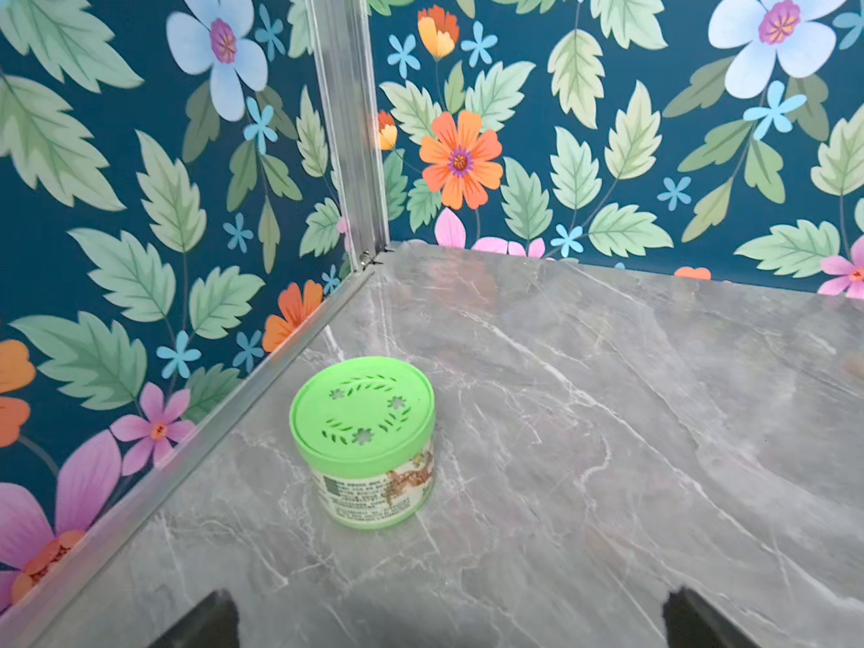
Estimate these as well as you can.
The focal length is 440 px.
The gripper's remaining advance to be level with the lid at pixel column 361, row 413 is 118mm.
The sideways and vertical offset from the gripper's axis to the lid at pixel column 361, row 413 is 52mm to the left and 31mm down.
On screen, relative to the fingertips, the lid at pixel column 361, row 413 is higher.
